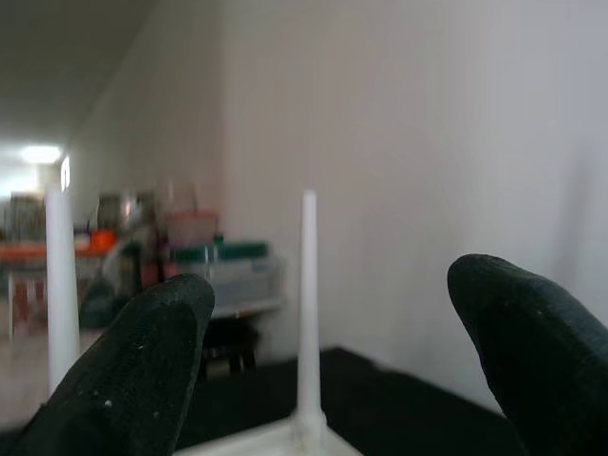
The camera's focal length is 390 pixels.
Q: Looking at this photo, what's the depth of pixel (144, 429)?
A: about 6.3 cm
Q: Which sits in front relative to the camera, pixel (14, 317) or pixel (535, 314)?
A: pixel (535, 314)
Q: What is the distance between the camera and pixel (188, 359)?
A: about 7.9 cm
